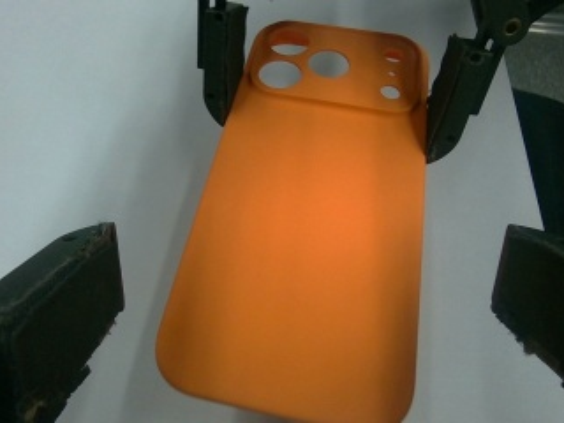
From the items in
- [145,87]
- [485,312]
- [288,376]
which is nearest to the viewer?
[288,376]

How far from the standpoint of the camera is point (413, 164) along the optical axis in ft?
0.457

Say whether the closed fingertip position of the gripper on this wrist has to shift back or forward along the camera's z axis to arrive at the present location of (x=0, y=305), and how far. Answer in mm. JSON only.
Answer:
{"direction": "back", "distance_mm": 59}

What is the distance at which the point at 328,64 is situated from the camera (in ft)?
0.799

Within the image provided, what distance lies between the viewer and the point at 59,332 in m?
0.064

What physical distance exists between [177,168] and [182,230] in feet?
0.121

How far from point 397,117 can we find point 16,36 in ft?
0.831

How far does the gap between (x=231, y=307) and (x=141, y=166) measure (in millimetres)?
122

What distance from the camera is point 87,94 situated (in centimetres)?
22.7

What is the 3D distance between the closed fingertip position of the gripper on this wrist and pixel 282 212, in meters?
0.020

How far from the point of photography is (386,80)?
0.155 m

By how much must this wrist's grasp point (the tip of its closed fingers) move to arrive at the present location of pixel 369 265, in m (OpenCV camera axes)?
(0.021, 0.010, 0.010)

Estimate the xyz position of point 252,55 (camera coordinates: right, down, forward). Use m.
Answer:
(-0.012, -0.066, 0.161)

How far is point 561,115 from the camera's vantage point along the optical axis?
0.336 m

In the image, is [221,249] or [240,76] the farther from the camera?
[240,76]

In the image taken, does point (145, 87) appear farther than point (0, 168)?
Yes

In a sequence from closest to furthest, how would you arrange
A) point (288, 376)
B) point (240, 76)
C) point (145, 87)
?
point (288, 376), point (240, 76), point (145, 87)

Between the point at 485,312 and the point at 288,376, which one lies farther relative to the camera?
the point at 485,312

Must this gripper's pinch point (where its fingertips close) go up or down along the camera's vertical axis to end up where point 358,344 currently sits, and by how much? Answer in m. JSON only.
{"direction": "down", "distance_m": 0.032}

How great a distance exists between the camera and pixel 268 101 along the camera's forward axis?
15.1cm

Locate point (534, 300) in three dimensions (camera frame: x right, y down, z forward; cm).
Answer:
(5.1, 1.8, 7.8)

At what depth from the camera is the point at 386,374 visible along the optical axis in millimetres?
109

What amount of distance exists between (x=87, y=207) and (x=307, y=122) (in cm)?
12.5

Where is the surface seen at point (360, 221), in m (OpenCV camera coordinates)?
(0.026, 0.003, 0.130)

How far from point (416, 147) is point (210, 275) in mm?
87

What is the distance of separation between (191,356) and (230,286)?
0.076 feet

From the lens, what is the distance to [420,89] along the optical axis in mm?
151
